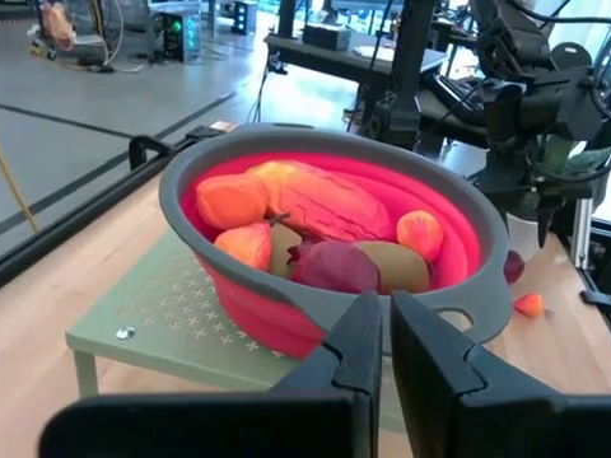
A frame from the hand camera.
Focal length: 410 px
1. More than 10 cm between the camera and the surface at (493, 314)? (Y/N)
Y.
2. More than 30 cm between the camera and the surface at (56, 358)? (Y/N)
Y.
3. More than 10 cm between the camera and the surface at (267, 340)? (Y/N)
Y.
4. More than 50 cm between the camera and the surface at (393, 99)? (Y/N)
Y.
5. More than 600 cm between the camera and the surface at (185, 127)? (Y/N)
N.
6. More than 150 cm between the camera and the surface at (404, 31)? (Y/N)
N.
